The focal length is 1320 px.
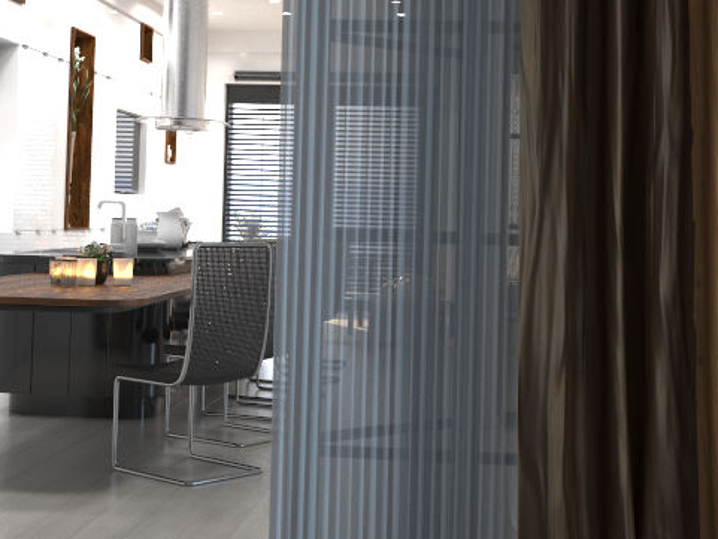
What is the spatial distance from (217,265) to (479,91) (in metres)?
2.90

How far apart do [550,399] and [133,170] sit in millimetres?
11437

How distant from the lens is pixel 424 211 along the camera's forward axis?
2.94 meters

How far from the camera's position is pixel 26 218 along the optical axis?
10.4 m

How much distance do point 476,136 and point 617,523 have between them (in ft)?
2.85

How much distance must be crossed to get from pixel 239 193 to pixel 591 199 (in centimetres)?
1366

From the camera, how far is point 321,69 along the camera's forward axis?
2978 mm

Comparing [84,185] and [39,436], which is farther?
[84,185]

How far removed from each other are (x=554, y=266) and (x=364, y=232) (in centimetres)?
45

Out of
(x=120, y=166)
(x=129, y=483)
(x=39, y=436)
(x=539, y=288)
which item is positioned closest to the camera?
(x=539, y=288)

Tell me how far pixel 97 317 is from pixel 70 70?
4685 millimetres

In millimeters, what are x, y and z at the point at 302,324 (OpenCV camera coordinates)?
(-128, 123, 3001)

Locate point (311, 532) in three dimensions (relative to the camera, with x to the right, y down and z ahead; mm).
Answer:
(-106, 578, 2986)

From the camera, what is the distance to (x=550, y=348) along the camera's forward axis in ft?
9.10

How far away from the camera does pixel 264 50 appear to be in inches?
622

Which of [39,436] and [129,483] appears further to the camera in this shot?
[39,436]

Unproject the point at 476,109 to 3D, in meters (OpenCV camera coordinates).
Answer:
(0.26, -0.35, 2.92)

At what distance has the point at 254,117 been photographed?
16.3 m

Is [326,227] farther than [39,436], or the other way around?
[39,436]

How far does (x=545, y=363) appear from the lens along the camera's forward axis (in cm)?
277

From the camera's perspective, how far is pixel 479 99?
9.58 feet

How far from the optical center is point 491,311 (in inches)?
116

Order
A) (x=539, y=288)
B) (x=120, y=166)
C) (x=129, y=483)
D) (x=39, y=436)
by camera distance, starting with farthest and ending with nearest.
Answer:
(x=120, y=166), (x=39, y=436), (x=129, y=483), (x=539, y=288)
